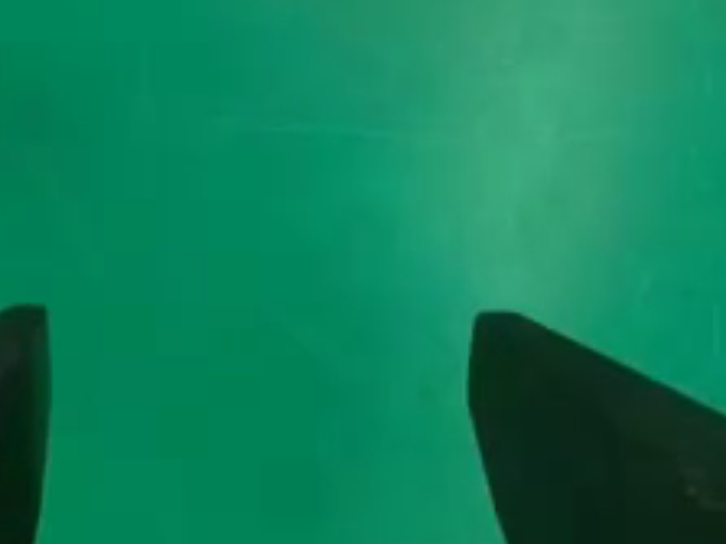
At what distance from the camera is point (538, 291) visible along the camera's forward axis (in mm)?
275

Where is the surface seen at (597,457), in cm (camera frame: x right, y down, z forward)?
(1.7, 1.4, 8.7)

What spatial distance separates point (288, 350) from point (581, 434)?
0.19 m

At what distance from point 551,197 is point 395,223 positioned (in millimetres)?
39

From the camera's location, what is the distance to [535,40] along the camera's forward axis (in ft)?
0.89

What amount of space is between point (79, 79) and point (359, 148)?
0.243ft

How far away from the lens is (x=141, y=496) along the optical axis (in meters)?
0.27

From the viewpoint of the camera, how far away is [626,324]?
277mm

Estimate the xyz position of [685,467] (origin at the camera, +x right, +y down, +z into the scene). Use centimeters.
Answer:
(2.1, 1.3, 7.7)

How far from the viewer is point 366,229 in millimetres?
271

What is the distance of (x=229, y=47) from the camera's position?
266 millimetres

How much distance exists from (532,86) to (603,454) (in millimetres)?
197

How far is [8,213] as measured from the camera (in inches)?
10.36

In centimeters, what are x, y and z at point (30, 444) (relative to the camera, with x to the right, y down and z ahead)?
(-3.0, 1.6, 9.4)

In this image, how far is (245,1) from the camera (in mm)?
266

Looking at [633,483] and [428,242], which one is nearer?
[633,483]

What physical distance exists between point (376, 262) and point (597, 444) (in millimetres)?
186

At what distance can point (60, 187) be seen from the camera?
26.4 centimetres

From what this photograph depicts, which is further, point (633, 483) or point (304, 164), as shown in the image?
point (304, 164)

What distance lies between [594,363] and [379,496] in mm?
183
